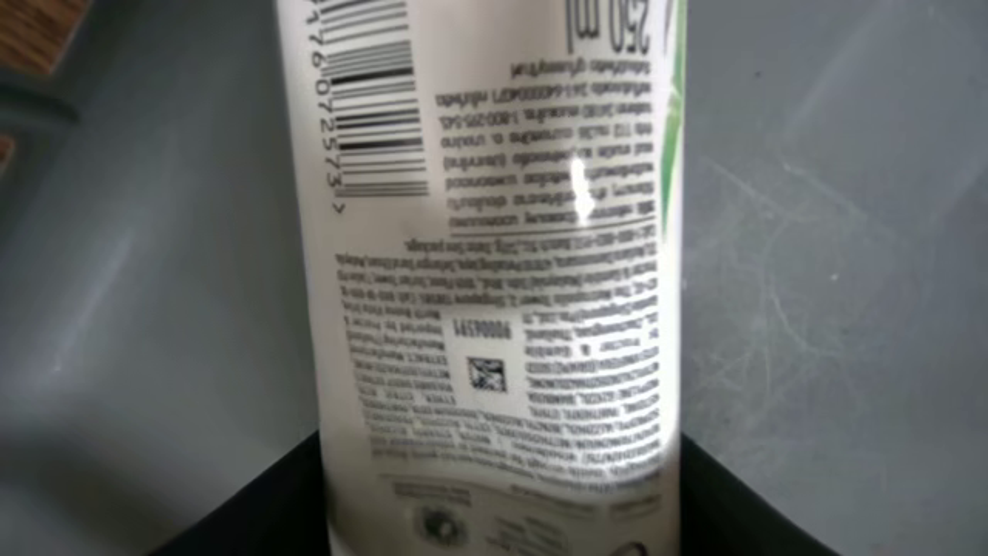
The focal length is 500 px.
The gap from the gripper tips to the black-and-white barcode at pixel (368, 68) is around 3 in.
